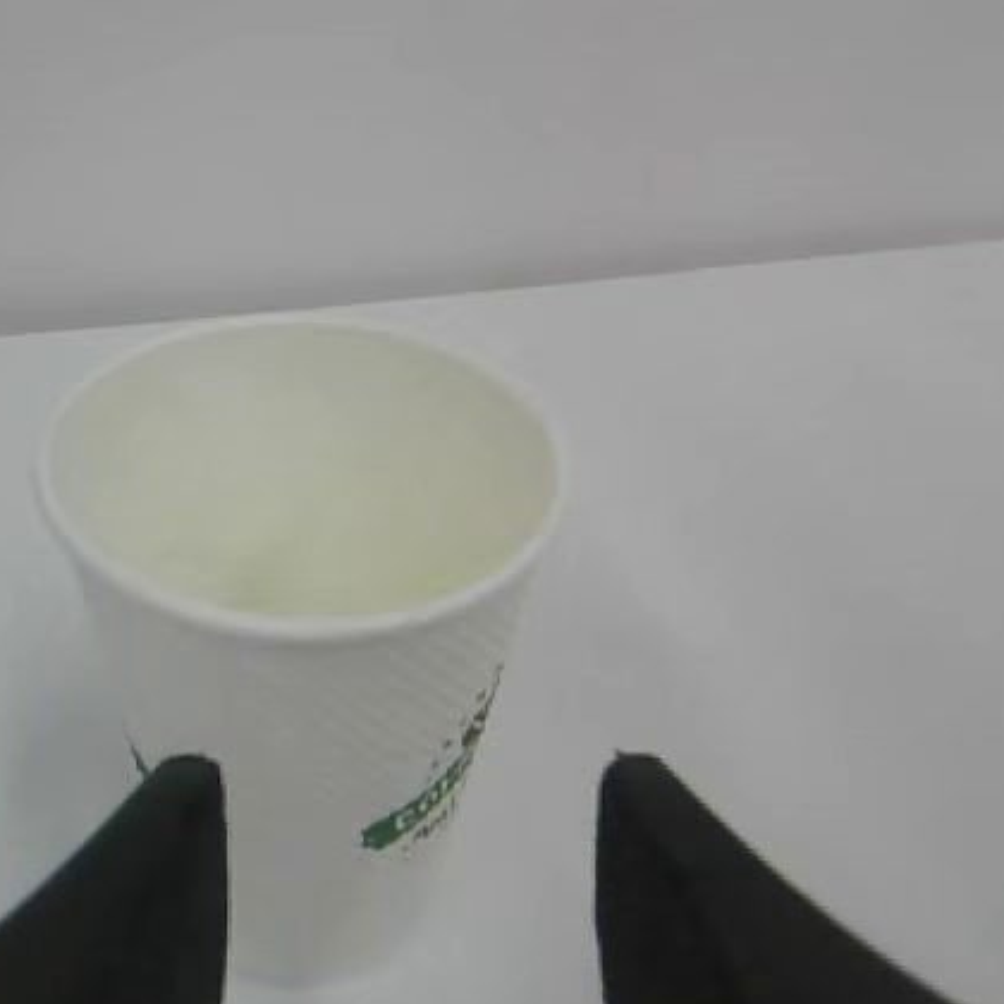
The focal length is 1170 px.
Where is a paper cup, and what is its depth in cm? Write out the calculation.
Pixel: (302, 512)
Endpoints: (244, 321), (439, 858)
Span in pixels = sqrt((439 - 244)**2 + (858 - 321)**2) = 571 px
True span ~ 10.8 cm
Distance = focal length * true span / span in pixels = 1170 * 10.8 / 571 = 22.1 cm
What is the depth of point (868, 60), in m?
0.490
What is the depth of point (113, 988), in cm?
8.1
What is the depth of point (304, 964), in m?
0.230
